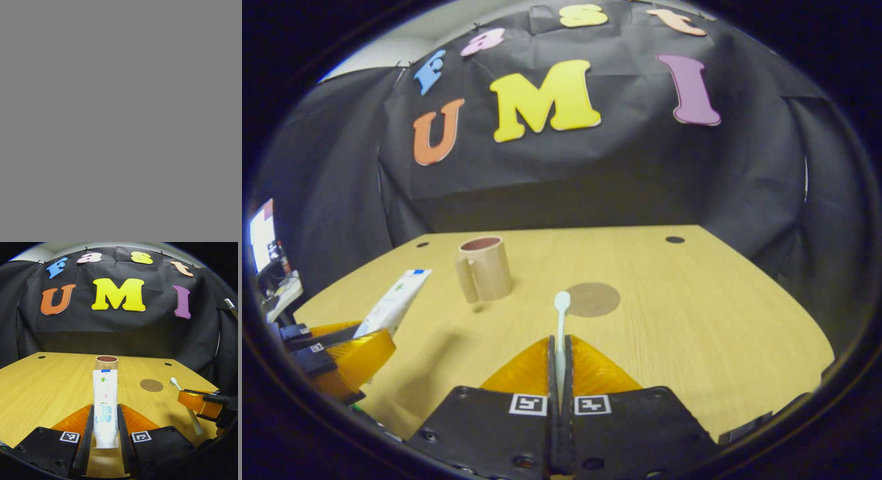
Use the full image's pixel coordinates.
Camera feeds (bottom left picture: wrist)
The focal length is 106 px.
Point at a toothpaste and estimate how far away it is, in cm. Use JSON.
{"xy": [105, 407], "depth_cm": 12.1}
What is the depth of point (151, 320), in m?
0.573
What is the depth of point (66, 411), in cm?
22.8
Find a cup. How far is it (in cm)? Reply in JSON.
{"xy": [107, 362], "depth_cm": 30.9}
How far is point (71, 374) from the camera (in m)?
0.414
